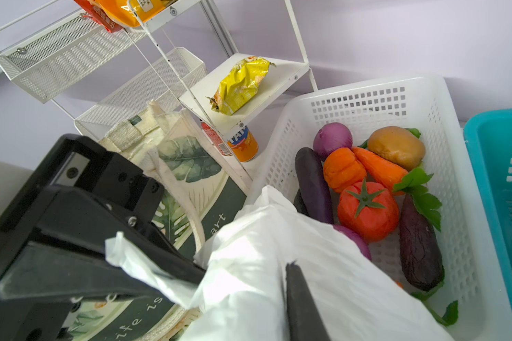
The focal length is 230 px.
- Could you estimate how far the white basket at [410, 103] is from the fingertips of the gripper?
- 0.390 m
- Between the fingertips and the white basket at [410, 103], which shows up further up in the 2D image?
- the white basket at [410, 103]
